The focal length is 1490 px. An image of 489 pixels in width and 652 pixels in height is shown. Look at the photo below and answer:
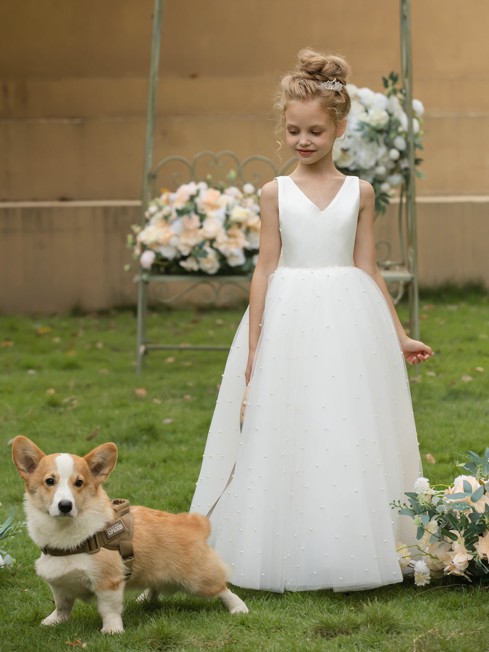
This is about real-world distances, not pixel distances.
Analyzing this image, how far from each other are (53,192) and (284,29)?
3796 millimetres

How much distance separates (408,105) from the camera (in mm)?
11484

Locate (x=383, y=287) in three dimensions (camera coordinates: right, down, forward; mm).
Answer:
(565, -158, 6074)

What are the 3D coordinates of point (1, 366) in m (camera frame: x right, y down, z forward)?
(-2.24, 0.37, 13.77)

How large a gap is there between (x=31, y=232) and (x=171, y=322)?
2.94 m

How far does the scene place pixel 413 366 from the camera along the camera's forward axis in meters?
12.9

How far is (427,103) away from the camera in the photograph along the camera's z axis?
19359 mm

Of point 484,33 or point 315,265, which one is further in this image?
point 484,33

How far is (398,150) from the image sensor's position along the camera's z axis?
11.8m

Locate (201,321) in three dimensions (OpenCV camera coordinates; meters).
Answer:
(-0.51, -0.05, 17.62)

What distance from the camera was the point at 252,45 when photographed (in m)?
19.6

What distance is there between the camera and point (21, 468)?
473cm

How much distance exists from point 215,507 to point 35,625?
109 cm

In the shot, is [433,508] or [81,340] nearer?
[433,508]

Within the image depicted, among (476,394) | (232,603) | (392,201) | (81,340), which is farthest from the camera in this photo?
(392,201)

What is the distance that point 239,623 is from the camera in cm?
498

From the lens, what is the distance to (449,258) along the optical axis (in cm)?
1939

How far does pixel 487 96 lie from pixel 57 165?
228 inches

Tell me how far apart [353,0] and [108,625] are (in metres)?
15.4

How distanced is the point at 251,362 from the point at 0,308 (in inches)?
567

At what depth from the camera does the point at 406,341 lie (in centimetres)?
608

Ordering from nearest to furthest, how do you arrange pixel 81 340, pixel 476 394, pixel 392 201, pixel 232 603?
pixel 232 603 → pixel 476 394 → pixel 81 340 → pixel 392 201
